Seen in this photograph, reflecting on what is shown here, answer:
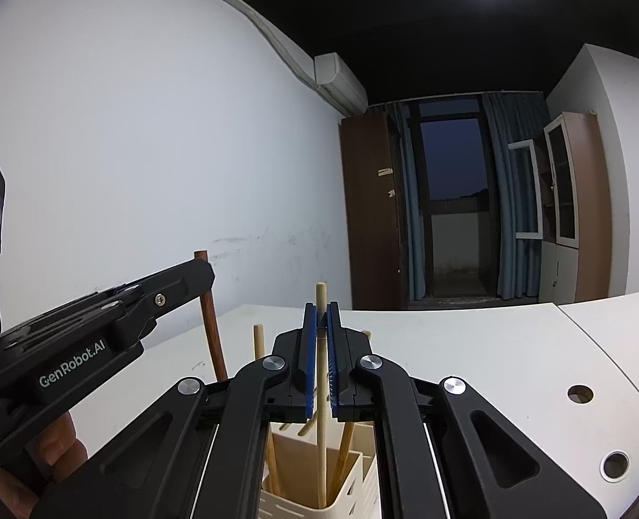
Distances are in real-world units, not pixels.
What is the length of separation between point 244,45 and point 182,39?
17.66 inches

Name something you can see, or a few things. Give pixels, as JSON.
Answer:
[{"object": "pale wooden chopstick", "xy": [321, 389]}, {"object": "cream slotted utensil holder", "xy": [343, 491]}]

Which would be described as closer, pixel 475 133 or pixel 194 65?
pixel 194 65

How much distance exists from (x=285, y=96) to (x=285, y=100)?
1.27 inches

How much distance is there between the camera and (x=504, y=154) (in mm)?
2182

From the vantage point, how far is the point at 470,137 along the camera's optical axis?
251.2cm

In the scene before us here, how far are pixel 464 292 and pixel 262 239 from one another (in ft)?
8.455

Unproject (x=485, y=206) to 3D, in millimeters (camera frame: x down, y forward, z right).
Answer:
(-580, 2616, 1882)

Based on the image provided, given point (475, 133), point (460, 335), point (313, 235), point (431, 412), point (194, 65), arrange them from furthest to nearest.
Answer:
point (475, 133)
point (313, 235)
point (194, 65)
point (460, 335)
point (431, 412)

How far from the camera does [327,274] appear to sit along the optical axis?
6.187ft

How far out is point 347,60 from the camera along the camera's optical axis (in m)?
2.007

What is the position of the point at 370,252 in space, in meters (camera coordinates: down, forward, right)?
(-0.055, 2.197, 0.417)

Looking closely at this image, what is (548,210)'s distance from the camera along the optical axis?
1767 mm

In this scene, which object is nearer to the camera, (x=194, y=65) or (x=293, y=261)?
(x=194, y=65)

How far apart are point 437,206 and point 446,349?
2714 millimetres

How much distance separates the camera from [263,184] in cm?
125.7

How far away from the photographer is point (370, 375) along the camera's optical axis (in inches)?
2.96

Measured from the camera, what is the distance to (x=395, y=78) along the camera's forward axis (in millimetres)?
2272
